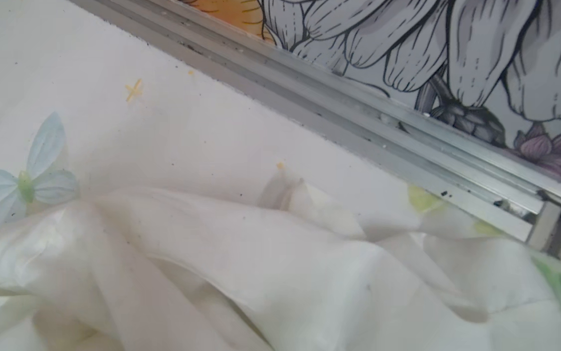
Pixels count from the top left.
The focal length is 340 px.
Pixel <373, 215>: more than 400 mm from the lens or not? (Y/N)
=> N
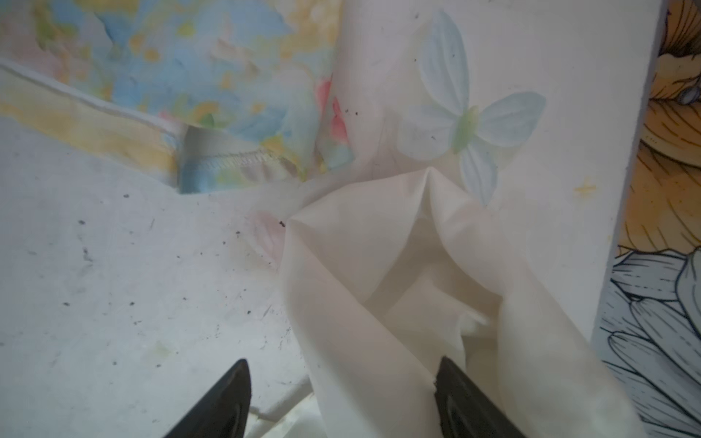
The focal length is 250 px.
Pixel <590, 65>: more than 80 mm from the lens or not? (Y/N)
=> Y
